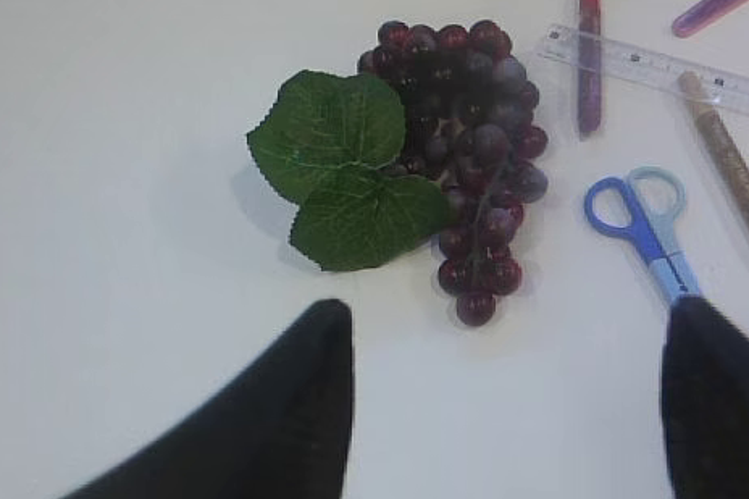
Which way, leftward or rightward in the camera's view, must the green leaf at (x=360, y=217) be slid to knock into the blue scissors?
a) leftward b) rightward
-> b) rightward
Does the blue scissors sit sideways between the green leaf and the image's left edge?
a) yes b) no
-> b) no
